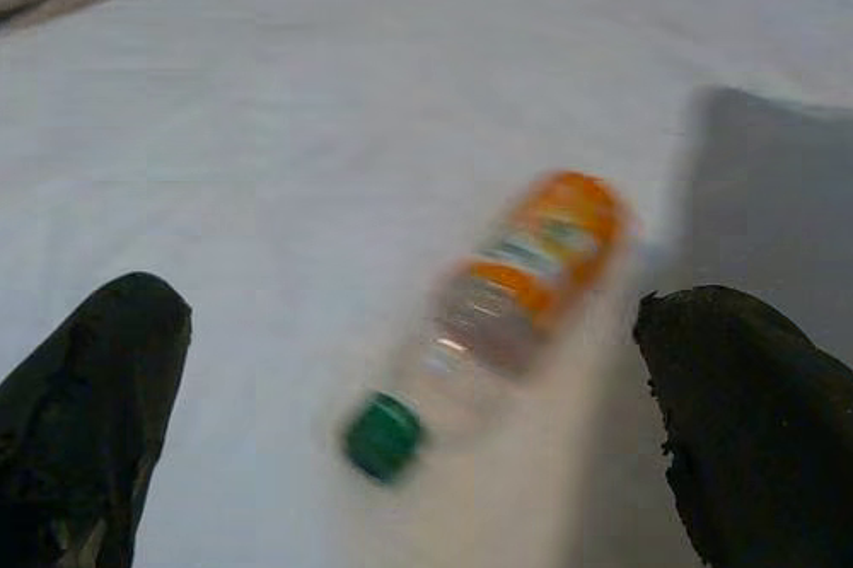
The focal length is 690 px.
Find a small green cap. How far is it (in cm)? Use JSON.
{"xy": [386, 434], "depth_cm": 27.0}
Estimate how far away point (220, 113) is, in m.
0.435
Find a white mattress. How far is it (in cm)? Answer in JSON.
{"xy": [284, 127], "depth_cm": 43.2}
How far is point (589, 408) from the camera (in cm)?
30.1
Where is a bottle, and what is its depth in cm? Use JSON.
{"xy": [504, 301], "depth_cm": 30.7}
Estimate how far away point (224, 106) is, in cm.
44.2
